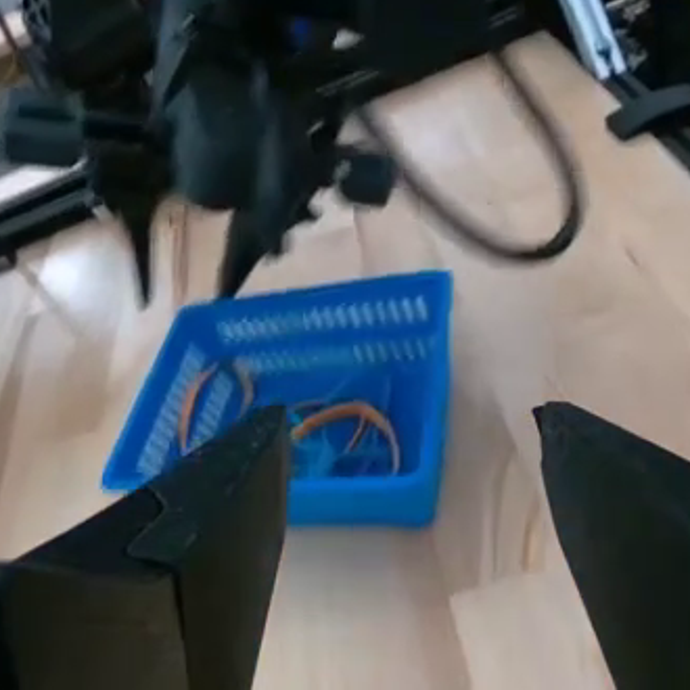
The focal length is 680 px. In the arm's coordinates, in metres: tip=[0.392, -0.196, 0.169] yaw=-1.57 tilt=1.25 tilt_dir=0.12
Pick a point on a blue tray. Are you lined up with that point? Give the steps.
Blue tray: pixel (333, 343)
Spot straight below the gripper: below the picture
Offset right in the picture ≈ -0.075 m
Offset up in the picture ≈ 0.193 m
Picture right, in the arm's axes = (cos(yaw), sin(yaw)) = (cos(-1.57), sin(-1.57)) = (0.001, -1.000)
Picture up, in the arm's axes = (-sin(yaw), cos(yaw)) = (1.000, 0.001)
Move = offset right × picture right + offset up × picture up = -0.075 × (0.001, -1.000) + 0.193 × (1.000, 0.001) = (0.193, 0.075) m
New position = tip + move = (0.392, -0.196) + (0.193, 0.075) = (0.585, -0.121) m
Length of the move = √(0.193² + 0.075²) = 0.207 m
Lined up (within 0.02 m)? 0.207 ≥ 0.02, so no
